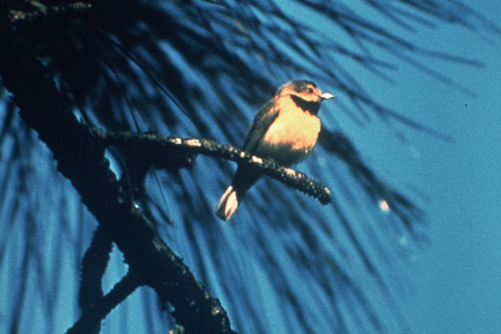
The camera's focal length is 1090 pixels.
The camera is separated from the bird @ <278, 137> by 0.816m.
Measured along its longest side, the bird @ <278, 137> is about 0.123m.
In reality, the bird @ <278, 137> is 0.048m wide.
